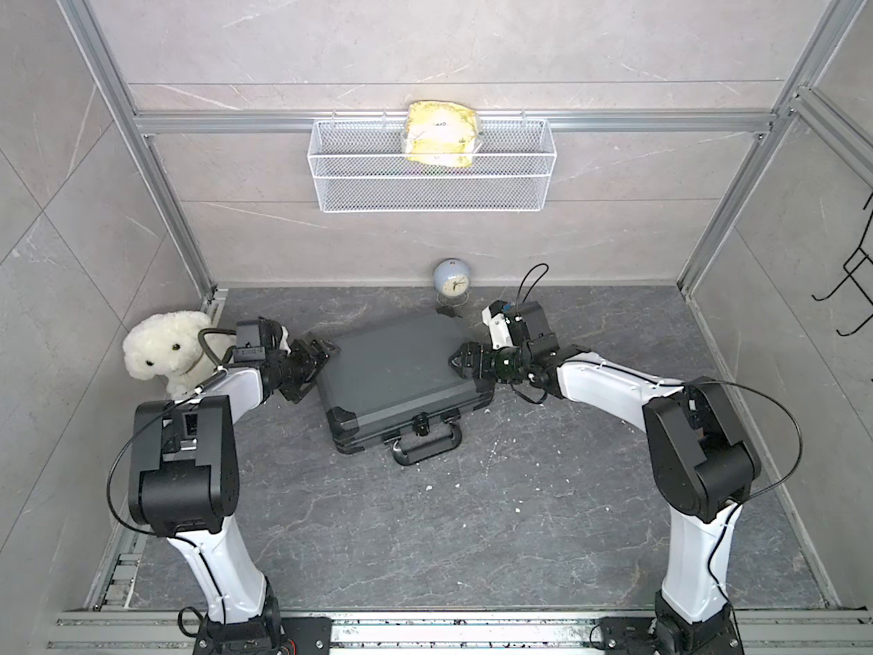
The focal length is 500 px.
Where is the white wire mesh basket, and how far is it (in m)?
(349, 169), 0.906 m
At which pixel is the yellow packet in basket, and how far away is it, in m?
(439, 134), 0.877 m
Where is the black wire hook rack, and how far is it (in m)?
(867, 312), 0.755 m
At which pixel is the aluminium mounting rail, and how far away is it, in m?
(85, 644), 0.765 m
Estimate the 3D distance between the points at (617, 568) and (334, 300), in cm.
80.0
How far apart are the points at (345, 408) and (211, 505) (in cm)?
40.0
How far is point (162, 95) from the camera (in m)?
0.914
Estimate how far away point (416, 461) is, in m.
0.942
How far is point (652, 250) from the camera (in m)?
1.196
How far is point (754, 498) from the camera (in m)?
0.903
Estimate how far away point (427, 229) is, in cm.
114.9
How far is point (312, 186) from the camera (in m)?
0.914
